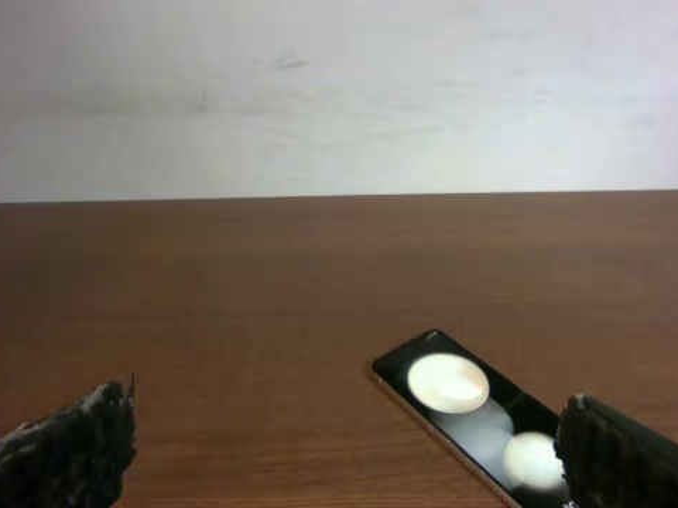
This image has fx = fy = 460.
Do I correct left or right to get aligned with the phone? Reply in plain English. To reach the phone, the hand has to go right.
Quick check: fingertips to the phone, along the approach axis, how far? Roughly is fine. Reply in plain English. Along where the gripper points, the separation between its tips and the phone is 15 centimeters.
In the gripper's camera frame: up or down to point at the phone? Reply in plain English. To face the phone head-on, the arm should shift in its camera frame down.
